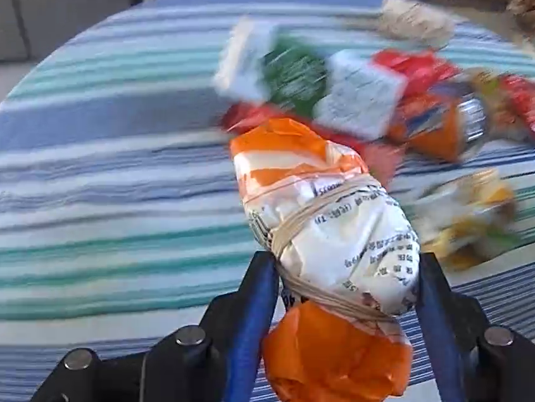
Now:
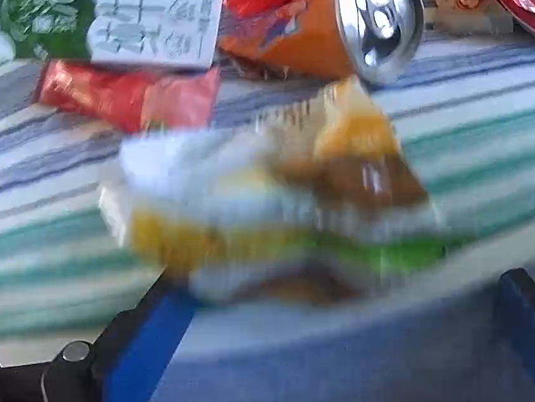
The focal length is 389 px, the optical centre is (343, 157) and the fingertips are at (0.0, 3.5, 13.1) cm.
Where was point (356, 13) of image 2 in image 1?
[462, 126]
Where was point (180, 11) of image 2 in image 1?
[374, 103]
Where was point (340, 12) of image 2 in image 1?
[457, 125]
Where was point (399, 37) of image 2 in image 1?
[478, 139]
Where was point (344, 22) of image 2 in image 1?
[458, 131]
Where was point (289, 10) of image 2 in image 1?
[411, 109]
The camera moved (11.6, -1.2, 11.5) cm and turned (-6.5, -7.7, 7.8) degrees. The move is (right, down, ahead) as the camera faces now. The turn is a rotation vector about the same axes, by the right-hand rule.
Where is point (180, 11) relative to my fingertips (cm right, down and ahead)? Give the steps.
Same point in image 1: (374, 103)
Lens distortion: too large to triangulate
Depth by eye ≈ 14.0 cm
Right of the camera ≈ -6.6 cm
Down from the camera ≈ -5.9 cm
From the fingertips = (right, down, depth) − fingertips = (-6.6, -5.9, 14.0) − (0.0, 3.5, 13.1) = (-6.6, -9.4, 0.9) cm
Between the fingers? no
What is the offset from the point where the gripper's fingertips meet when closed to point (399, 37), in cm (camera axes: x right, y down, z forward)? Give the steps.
Same point in image 1: (478, 139)
Lens distortion: small
With the camera's turn undone = (478, 139) rotated by (6.5, 7.7, -7.8) degrees = (535, 69)
Parallax in x = 535 − 399 = 136 px
Pixels from centre = 535 − 343 = 192 px
Depth = (focal length × move right − pixels from centre × move ahead) ÷ parallax = (389 × 11.6 − 192 × 11.5) ÷ 136 = (4512.4 − 2208) ÷ 136 = 2304.4 ÷ 136 = 16.9 cm
Right of the camera ≈ 2.5 cm
Down from the camera ≈ -5.4 cm
From the fingertips = (right, down, depth) − fingertips = (2.5, -5.4, 16.9) − (0.0, 3.5, 13.1) = (2.5, -8.9, 3.8) cm
Between the fingers? no
